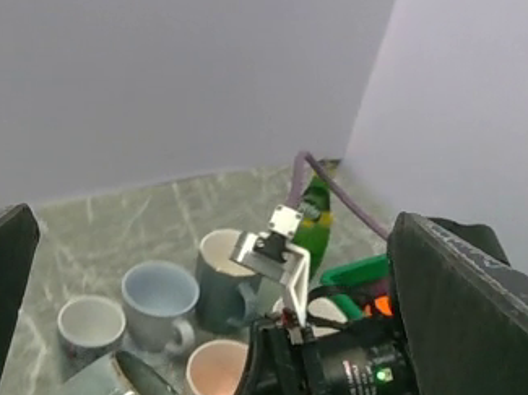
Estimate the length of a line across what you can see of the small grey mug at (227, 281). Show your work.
Actual span ≈ 7.1 cm
Endpoints: (199, 281), (259, 281)
Span in the image = 259 − 199 = 60 px
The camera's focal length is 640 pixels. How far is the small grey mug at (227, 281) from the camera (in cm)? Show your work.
Depth = focal length × actual span ÷ span in the image = 640 × 7.1 ÷ 60 = 75.7 cm
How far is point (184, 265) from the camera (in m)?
0.896
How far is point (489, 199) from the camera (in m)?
1.001
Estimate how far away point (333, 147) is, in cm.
124.9
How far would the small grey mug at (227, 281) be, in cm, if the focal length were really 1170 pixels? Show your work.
Depth = focal length × actual span ÷ span in the image = 1170 × 7.1 ÷ 60 = 138.4 cm
